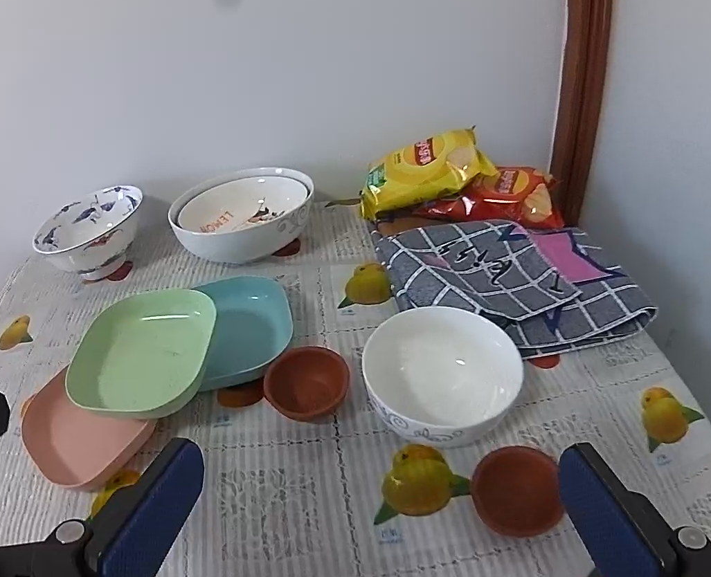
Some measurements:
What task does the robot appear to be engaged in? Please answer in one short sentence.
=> The robot appears to be preparing to pick up or arrange items on a table.
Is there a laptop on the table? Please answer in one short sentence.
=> No, there is no laptop on the table.
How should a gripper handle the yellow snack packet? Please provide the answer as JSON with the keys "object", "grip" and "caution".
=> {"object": "yellow snack packet", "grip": "gentle pinch", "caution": "Avoid squeezing hard, as the packet could burst or its contents could be crushed."}
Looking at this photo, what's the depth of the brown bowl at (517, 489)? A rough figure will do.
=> About 27 cm from the camera.
